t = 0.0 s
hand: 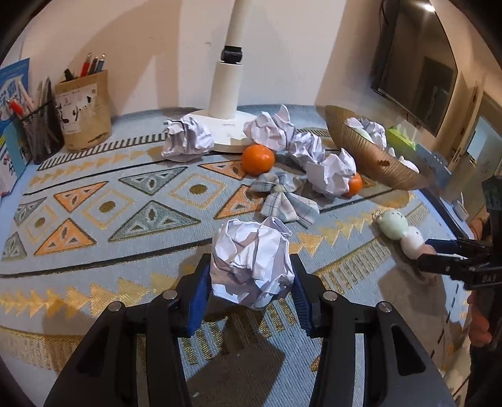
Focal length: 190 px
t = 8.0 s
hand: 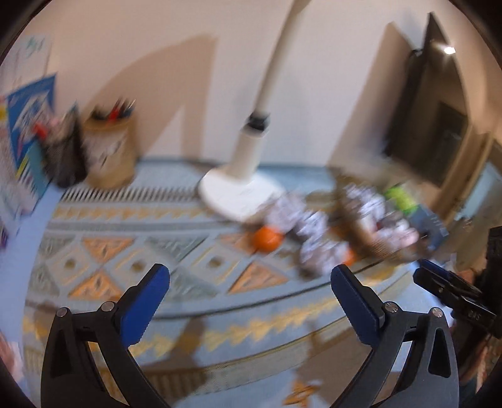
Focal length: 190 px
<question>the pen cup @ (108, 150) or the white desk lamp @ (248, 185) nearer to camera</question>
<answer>the pen cup</answer>
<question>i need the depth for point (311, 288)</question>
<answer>24.5 cm</answer>
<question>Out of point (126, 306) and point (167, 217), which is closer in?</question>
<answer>point (126, 306)</answer>
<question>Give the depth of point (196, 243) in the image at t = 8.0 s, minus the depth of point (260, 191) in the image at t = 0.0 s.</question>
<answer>5.4 cm</answer>
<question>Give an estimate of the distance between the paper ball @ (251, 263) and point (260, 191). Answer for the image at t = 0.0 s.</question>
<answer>11.5 cm</answer>
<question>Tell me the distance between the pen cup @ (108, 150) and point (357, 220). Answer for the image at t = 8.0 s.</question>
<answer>40.9 cm</answer>
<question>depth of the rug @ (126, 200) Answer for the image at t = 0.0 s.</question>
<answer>16.7 cm</answer>
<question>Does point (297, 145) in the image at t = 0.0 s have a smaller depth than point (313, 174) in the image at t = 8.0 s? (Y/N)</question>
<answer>Y</answer>
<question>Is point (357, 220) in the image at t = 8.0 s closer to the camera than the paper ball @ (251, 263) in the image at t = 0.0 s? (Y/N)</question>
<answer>N</answer>
